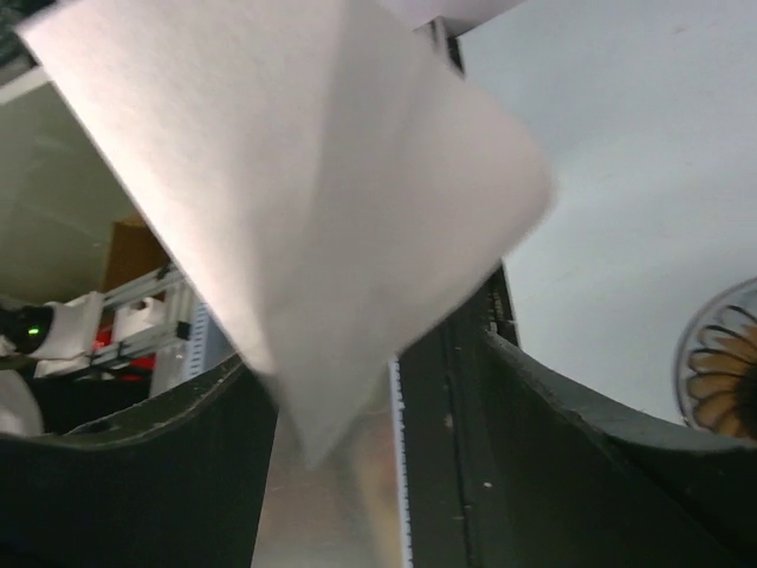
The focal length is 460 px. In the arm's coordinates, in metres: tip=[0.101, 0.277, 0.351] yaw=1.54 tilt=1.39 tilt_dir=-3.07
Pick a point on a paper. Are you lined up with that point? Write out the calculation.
Paper: at (335, 189)
Spot straight below the gripper: (380, 338)
Gap right in the picture ≈ 0.018 m (measured in the arm's xy plane; from this camera angle, the point appears left of the landing spot)
Gap up in the picture ≈ 0.017 m
Picture right, in the arm's axes = (cos(yaw), sin(yaw)) = (cos(1.54), sin(1.54)) = (0.031, 1.000)
Picture up, in the arm's axes = (-sin(yaw), cos(yaw)) = (-1.000, 0.031)
Move = gap right · picture right + gap up · picture up = 0.018 · (0.031, 1.000) + 0.017 · (-1.000, 0.031) = (-0.016, 0.019) m
Goal = tip + move = (0.101, 0.277) + (-0.016, 0.019) = (0.085, 0.296) m
Distance to move = √((-0.016)² + 0.019²) = 0.025 m
Lined up (within 0.02 m)? 0.025 ≥ 0.02, so no
